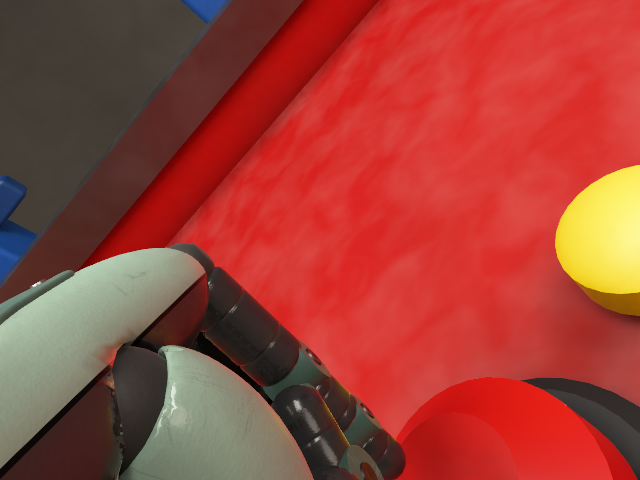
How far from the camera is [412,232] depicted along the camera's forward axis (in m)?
0.324

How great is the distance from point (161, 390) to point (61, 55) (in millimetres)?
4263

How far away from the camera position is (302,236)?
41.0cm

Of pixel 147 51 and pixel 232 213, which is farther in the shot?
pixel 147 51

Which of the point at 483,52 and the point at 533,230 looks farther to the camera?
the point at 483,52

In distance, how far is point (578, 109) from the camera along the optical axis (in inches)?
11.12

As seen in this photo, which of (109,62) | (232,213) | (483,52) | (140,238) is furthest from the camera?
(109,62)

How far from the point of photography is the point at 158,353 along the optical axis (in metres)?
0.086

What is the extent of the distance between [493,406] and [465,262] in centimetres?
12.7

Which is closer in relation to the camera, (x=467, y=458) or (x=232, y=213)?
(x=467, y=458)

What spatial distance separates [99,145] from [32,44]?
0.804 metres

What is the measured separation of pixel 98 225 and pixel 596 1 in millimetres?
485

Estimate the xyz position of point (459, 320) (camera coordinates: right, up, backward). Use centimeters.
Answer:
(6.9, -4.0, -26.5)

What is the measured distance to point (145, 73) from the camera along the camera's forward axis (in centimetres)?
394.0

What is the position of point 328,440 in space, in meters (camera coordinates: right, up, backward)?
(0.002, -0.042, -0.113)

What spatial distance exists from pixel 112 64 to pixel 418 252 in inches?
159.97

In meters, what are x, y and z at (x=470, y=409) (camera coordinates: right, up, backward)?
(0.046, -0.052, -0.164)

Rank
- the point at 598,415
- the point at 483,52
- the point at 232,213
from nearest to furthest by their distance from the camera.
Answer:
1. the point at 598,415
2. the point at 483,52
3. the point at 232,213

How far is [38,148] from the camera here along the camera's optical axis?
13.032ft

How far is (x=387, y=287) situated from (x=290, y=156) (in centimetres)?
22.3

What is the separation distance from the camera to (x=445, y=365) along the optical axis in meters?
0.257

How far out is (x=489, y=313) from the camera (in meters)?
0.255

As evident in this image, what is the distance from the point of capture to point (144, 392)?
7.3 centimetres
